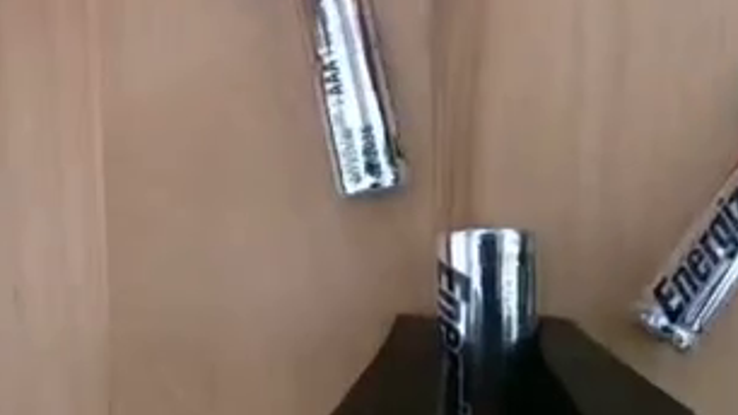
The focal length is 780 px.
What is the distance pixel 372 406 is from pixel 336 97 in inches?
1.34

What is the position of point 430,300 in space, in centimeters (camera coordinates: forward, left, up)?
(8.9, -0.7, -1.1)

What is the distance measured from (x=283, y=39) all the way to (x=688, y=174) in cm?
4.8

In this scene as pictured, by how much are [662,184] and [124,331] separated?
64 millimetres

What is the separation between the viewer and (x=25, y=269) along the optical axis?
9.4cm

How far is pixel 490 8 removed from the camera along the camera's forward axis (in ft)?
0.285

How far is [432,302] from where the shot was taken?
0.089 metres

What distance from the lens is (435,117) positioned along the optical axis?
88 millimetres

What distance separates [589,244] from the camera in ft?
0.286

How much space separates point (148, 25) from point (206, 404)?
0.145ft

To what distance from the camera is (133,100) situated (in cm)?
9.2

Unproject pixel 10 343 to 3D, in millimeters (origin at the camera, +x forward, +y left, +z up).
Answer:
(95, 42, -16)

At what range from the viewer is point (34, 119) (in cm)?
9.3

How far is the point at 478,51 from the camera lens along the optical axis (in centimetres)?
8.7

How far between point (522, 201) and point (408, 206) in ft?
0.042

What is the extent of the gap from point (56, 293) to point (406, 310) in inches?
1.61

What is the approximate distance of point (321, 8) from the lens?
0.286ft

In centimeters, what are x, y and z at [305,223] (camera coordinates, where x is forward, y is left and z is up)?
(9.0, 0.7, -0.2)
